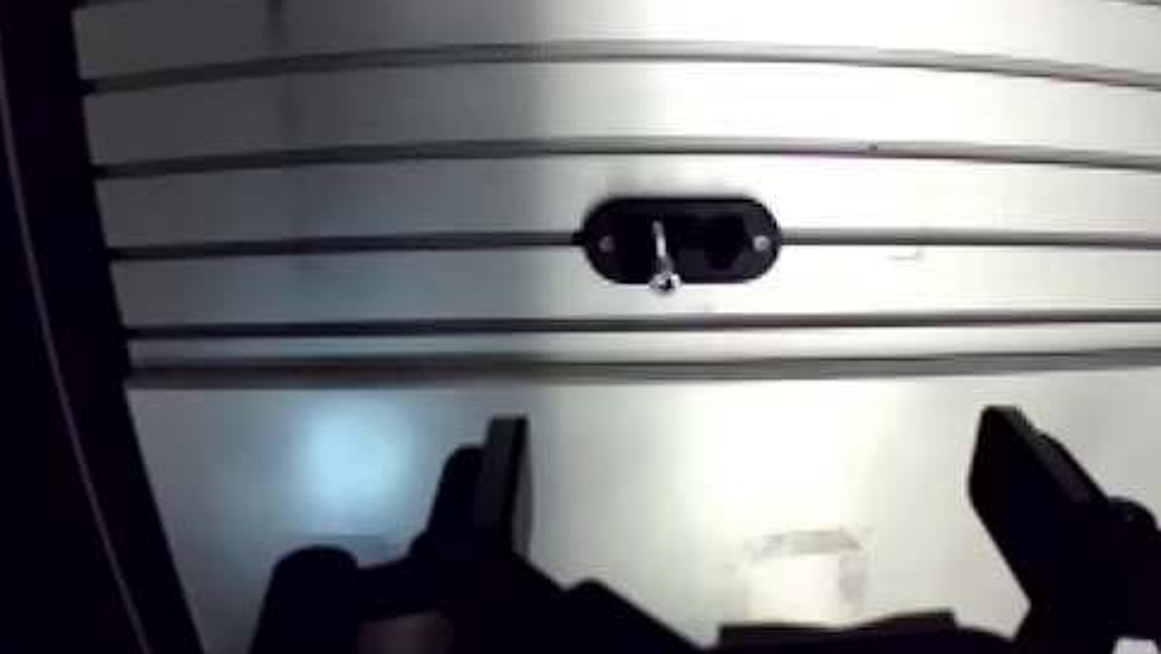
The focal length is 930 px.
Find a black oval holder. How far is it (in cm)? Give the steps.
Location: (681, 241)
Edges: (575, 242), (782, 242)
Apparent size = 782 − 575 = 207 px
Real size ≈ 10.9 cm
Depth = focal length × real size ÷ apparent size = 930 × 10.9 ÷ 207 = 49.0 cm
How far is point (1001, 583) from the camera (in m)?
0.587
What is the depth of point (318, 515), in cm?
54.5
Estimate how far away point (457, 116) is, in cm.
46.2
